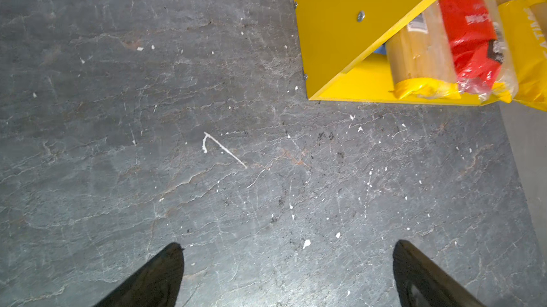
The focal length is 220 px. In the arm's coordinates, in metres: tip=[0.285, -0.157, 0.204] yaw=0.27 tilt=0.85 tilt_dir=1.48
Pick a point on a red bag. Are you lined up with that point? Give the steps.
Red bag: at (468, 24)
Spot straight below the gripper: (228, 227)
Gap right in the picture ≈ 0.218 m
Gap up in the picture ≈ 0.199 m
Picture right, in the arm's axes = (cos(yaw), sin(yaw)) = (cos(0.27), sin(0.27)) = (0.964, 0.267)
Picture up, in the arm's axes = (-sin(yaw), cos(yaw)) = (-0.267, 0.964)
Move = gap right × picture right + gap up × picture up = 0.218 × (0.964, 0.267) + 0.199 × (-0.267, 0.964) = (0.157, 0.250) m
Goal = tip + move = (0.285, -0.157) + (0.157, 0.250) = (0.442, 0.093) m
Length of the move = √(0.157² + 0.250²) = 0.295 m
Lined up (within 0.02 m)? 0.295 ≥ 0.02, so no
